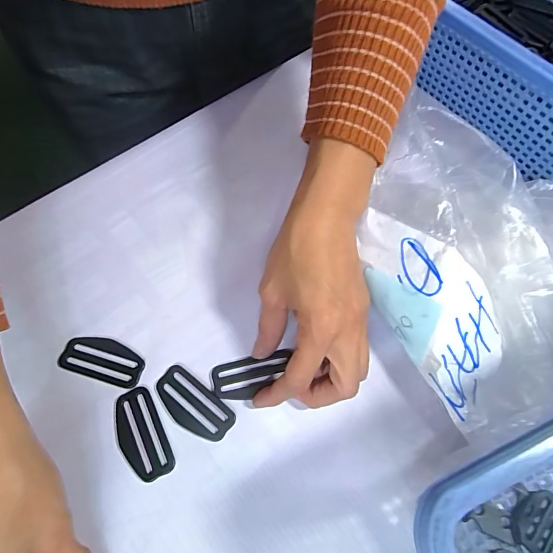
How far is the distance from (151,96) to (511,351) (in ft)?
1.41

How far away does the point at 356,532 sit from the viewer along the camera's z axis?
234 mm

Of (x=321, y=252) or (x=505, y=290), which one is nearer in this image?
(x=321, y=252)

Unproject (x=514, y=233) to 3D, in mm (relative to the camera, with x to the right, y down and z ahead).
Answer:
(158, -28, 258)

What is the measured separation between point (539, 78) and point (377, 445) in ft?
0.90

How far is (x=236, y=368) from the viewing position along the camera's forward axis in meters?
0.27

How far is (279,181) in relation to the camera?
34.7 centimetres

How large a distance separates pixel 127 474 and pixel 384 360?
0.19m

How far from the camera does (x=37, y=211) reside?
327mm

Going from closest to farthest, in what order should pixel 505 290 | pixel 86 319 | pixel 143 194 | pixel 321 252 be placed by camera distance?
pixel 321 252, pixel 505 290, pixel 86 319, pixel 143 194

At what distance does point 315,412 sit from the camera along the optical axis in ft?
0.86

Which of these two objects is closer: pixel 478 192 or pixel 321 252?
pixel 321 252

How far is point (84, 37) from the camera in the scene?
0.34 metres

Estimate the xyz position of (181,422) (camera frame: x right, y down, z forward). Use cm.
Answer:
(-6.4, 9.9, 25.8)

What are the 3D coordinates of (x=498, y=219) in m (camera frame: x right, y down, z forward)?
(0.152, -0.039, 0.266)

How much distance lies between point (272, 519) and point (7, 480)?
148mm

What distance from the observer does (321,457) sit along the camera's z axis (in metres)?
0.25

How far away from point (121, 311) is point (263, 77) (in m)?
0.27

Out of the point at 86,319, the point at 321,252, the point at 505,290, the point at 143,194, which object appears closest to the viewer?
the point at 321,252

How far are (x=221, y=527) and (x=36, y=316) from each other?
0.20m

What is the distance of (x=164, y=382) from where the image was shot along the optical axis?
0.883ft

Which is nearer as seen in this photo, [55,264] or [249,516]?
[249,516]

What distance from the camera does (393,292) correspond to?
0.26 meters
